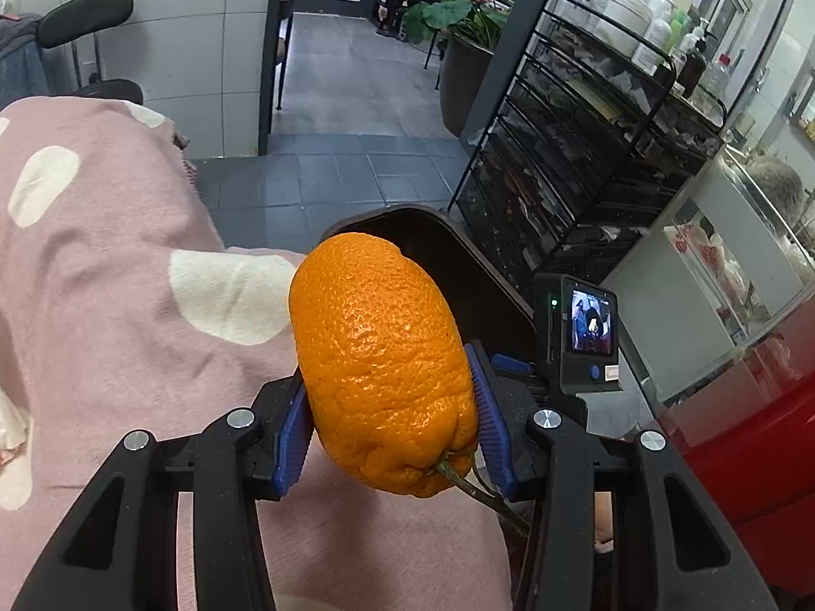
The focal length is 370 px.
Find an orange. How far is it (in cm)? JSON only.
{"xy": [384, 364], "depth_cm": 8.7}
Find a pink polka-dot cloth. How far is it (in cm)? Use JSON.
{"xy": [96, 245], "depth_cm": 15.5}
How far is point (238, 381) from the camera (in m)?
0.14
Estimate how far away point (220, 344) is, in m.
0.15
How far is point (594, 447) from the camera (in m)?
0.07
